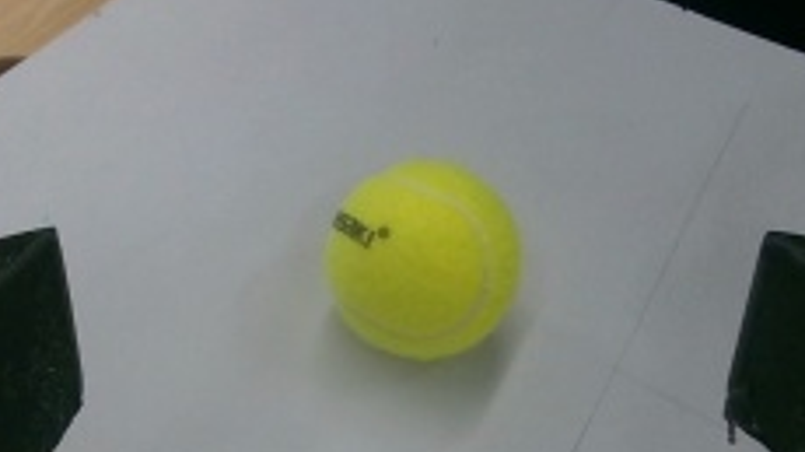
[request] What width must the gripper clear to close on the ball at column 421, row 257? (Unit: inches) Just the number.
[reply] 2.4
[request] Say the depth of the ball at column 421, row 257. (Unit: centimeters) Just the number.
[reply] 23.1
